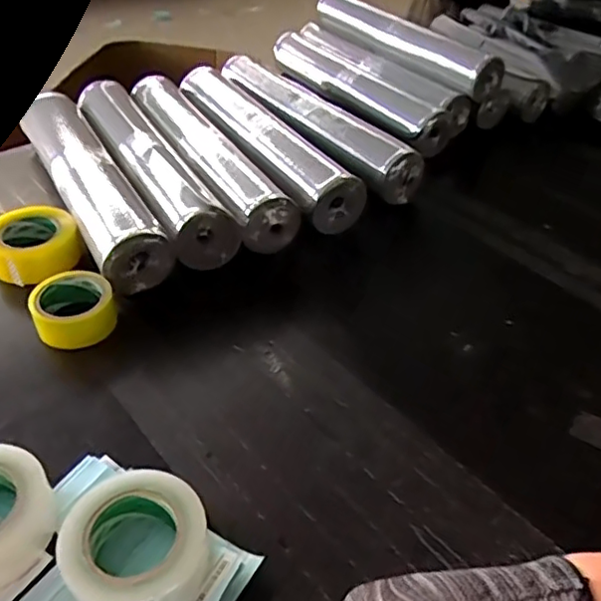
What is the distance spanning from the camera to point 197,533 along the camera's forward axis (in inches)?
20.93

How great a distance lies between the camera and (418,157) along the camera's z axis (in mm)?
1002

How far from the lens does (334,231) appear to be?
3.128ft

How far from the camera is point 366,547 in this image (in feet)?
1.889

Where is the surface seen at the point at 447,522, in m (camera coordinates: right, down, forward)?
(0.144, 0.218, 0.593)

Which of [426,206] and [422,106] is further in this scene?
[422,106]

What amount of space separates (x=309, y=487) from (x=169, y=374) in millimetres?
227

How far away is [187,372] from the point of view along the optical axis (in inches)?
28.75

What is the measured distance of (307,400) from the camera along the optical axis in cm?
70.4

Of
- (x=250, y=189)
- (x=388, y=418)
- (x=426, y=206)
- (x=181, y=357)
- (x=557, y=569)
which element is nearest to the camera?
(x=557, y=569)

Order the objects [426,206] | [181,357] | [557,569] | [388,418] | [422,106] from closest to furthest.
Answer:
[557,569]
[388,418]
[181,357]
[426,206]
[422,106]

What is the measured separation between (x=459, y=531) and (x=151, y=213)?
0.564 meters

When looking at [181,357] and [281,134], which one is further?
[281,134]

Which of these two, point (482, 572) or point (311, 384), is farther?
point (311, 384)

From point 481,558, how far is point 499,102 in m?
0.994

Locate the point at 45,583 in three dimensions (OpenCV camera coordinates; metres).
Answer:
(-0.228, 0.253, 0.540)

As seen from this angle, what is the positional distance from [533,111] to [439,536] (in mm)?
1025

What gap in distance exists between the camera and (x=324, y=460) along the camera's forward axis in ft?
2.095

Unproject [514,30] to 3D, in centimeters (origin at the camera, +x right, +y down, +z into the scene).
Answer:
(56.5, -71.2, 159.2)

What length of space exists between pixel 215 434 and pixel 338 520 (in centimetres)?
16.6

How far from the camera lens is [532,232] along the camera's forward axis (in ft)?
3.272

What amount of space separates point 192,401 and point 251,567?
210 mm

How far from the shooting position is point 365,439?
654mm
